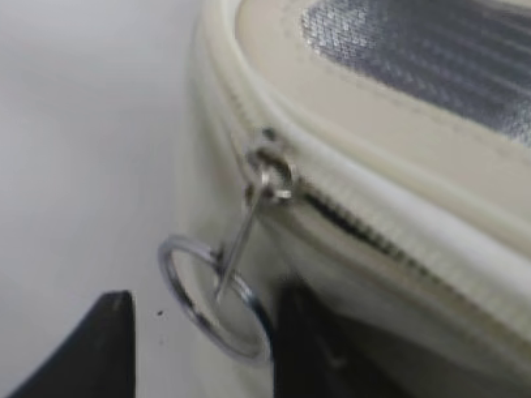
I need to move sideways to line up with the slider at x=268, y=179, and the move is 0.010 meters to the right.
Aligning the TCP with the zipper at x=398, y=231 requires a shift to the right.
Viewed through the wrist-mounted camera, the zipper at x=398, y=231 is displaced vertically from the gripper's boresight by 0.036 meters up.
